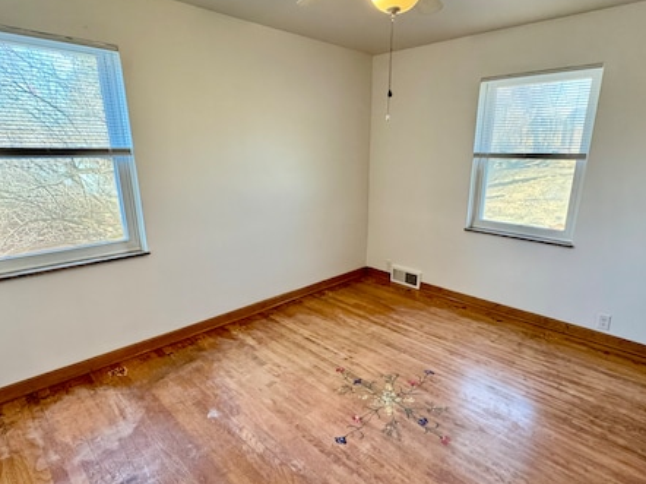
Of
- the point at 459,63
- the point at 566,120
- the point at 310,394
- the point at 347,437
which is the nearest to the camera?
the point at 347,437

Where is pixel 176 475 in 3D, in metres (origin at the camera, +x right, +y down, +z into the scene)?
(-0.67, 1.09, 1.72)

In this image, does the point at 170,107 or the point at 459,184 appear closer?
the point at 170,107

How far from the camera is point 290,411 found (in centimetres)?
213

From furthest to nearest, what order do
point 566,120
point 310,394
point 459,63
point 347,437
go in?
point 459,63
point 566,120
point 310,394
point 347,437

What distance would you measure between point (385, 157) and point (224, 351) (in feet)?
8.34

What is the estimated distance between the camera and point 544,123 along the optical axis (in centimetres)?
286

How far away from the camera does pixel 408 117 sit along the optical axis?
3720mm

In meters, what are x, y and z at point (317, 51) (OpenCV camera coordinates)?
(-0.03, -1.72, 3.47)

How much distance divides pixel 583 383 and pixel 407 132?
2.64 m

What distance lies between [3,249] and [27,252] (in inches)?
4.0

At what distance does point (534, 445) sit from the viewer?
71.4 inches

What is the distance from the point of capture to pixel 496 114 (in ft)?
10.2

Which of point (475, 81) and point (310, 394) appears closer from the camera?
point (310, 394)

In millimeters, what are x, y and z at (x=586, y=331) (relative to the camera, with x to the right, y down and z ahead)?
(2106, 712, 2797)

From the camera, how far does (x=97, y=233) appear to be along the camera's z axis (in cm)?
252

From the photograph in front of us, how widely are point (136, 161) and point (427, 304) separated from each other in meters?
2.72

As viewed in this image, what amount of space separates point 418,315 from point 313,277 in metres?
1.17

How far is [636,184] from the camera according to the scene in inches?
97.0

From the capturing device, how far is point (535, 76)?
9.32ft

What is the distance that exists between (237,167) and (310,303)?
1.46m

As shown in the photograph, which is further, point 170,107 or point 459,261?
point 459,261

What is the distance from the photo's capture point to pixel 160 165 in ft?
8.80
